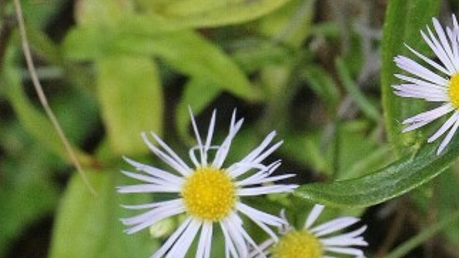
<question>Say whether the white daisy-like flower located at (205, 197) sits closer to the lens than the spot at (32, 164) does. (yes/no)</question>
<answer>Yes.</answer>
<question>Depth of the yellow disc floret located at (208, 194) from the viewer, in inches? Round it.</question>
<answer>I'd estimate 6 in.</answer>
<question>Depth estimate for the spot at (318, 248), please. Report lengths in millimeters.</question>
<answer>About 159 mm from the camera.</answer>
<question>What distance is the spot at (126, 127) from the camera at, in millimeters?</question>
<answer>186 mm.</answer>
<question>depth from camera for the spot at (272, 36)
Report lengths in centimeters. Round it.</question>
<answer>Estimated at 19 cm.</answer>
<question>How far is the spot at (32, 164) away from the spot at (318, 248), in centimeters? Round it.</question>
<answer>The distance is about 6 cm.</answer>
